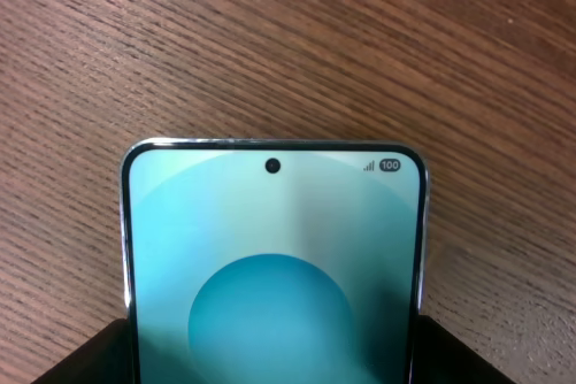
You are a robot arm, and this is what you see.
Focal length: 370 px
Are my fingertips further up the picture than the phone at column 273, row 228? no
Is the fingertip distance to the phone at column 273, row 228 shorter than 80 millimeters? yes
